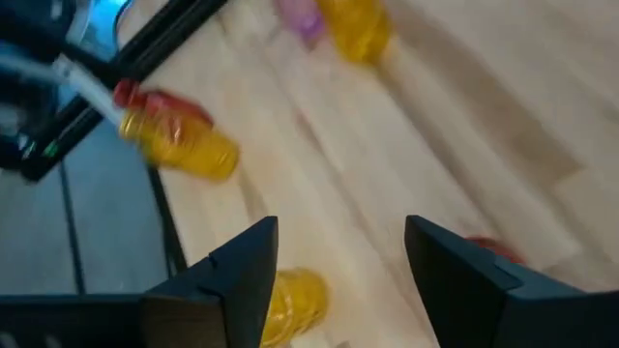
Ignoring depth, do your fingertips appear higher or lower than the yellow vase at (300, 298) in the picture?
In the picture, the fingertips appear higher than the yellow vase at (300, 298).

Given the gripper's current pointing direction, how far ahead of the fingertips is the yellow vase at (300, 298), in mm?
I'd say 119 millimeters.

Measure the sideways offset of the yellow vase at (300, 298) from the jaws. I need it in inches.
Estimate: 1.0 inches to the left.

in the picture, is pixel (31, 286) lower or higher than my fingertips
In the picture, pixel (31, 286) appears lower than the fingertips.

